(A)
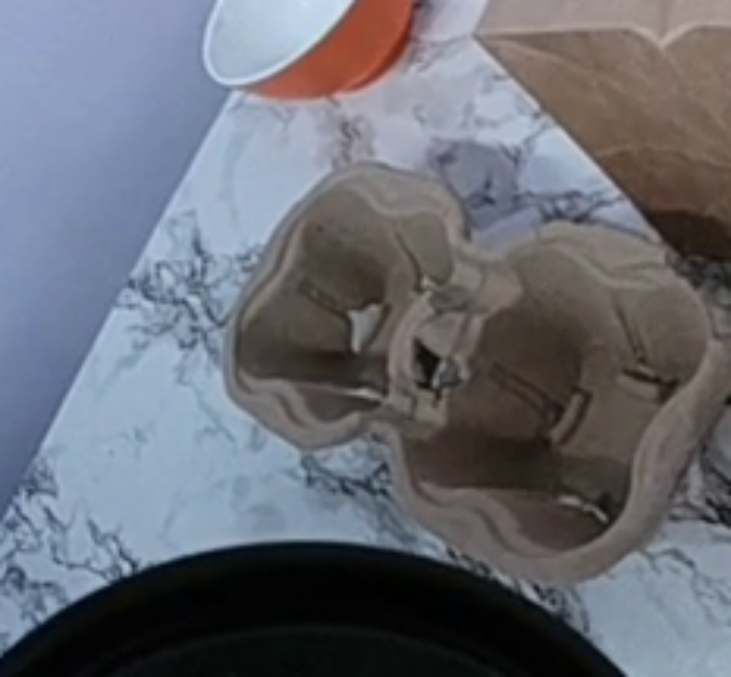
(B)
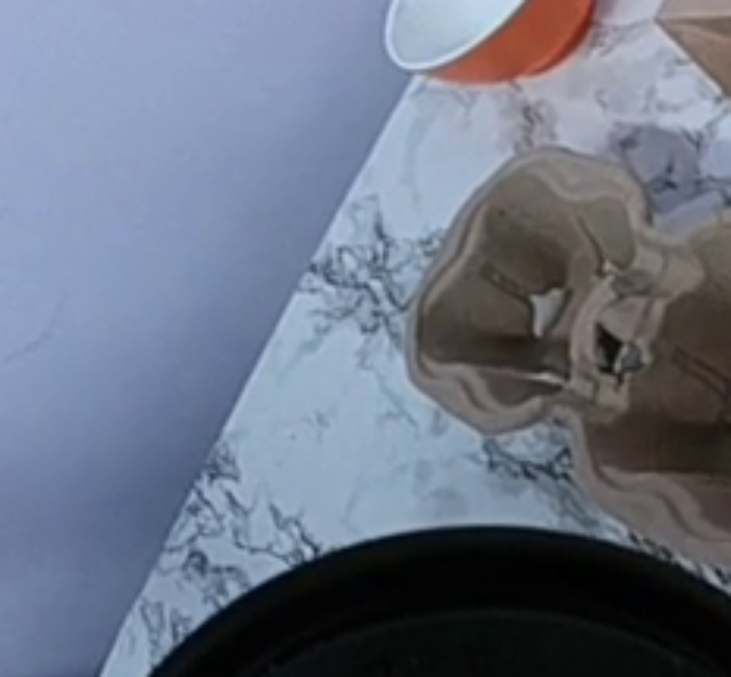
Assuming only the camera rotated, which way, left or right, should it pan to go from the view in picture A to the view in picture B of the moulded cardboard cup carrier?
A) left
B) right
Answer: A
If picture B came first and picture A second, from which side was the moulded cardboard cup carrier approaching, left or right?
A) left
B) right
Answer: B
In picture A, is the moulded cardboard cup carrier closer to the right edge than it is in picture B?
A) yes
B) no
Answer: B
